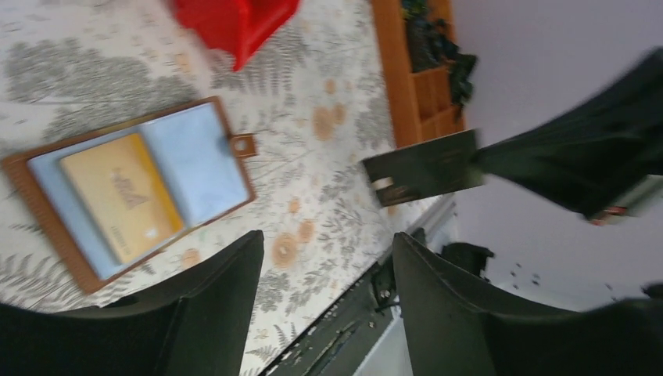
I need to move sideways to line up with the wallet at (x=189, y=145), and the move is 4.7 in to the left.
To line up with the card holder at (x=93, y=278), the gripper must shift left.
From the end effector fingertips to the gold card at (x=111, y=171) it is 7.3 in.
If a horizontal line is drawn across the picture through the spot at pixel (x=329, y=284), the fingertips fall above it.
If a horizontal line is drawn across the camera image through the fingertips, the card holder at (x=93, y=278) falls below it.
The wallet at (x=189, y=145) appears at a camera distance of 11.1 in.
